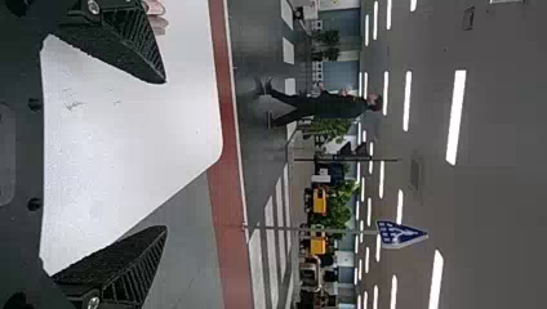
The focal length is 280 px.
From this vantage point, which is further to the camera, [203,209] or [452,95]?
[452,95]

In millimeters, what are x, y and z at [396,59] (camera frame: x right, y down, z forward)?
(3011, -2371, 7050)

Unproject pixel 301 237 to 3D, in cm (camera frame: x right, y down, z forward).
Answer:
(66.5, 238.8, 791.4)

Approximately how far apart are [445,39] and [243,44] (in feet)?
9.88

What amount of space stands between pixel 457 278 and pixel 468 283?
1.081ft

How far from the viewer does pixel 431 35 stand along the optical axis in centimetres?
472.5

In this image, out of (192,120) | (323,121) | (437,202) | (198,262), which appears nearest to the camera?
(192,120)

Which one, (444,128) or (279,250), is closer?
(444,128)

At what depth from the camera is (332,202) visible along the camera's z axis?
1151.2cm

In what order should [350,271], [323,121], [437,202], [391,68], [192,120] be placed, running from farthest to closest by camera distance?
[350,271], [323,121], [391,68], [437,202], [192,120]

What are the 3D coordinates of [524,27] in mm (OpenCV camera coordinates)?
(2183, -1114, 2463)

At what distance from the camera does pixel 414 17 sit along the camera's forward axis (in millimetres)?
5628

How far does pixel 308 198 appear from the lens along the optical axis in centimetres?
1007.2

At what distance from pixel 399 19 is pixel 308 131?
12.889 feet

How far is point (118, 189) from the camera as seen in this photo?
293 millimetres

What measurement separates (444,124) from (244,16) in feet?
10.83

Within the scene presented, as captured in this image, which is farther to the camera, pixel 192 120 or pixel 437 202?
pixel 437 202

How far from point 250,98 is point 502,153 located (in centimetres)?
293.7

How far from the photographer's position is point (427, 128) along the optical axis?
16.211ft

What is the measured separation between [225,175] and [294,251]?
5.33 m

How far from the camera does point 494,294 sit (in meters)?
2.99

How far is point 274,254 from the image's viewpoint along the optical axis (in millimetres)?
5104

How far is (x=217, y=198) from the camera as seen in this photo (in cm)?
267.5
